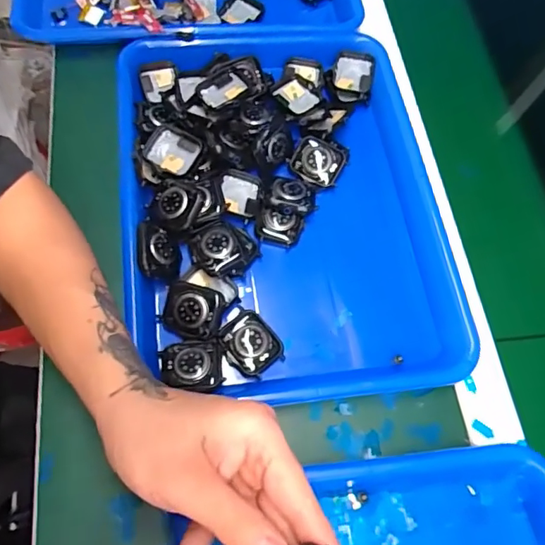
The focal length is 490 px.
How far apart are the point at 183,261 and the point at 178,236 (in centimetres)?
2.2

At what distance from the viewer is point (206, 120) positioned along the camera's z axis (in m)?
0.40

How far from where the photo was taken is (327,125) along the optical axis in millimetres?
430

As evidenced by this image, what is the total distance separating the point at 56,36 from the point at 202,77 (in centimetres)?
14.6

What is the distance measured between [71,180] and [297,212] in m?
0.22

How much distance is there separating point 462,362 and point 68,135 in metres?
0.39

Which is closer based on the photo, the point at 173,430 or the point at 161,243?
the point at 173,430

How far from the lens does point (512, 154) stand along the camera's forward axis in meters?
0.89

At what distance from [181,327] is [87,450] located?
4.16 inches

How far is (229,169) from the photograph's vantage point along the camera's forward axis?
0.41 meters

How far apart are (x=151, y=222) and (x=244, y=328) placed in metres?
0.11

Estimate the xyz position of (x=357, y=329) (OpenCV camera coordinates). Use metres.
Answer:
(0.066, 0.044, 0.388)

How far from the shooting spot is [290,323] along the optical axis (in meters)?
0.38

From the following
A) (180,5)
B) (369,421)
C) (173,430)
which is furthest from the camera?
(180,5)

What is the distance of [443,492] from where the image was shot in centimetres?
34.2

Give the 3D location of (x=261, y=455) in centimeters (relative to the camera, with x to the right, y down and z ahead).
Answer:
(-0.5, 8.7, 23.6)

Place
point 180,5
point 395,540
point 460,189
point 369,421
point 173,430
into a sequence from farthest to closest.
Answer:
point 460,189 → point 180,5 → point 369,421 → point 395,540 → point 173,430

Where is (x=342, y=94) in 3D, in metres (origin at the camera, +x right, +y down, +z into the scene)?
(0.064, -0.163, 0.455)

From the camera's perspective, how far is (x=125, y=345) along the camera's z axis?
0.930 feet

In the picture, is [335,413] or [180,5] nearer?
[335,413]

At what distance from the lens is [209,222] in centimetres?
38.2

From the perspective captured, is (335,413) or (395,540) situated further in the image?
(335,413)

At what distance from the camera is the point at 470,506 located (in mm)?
341
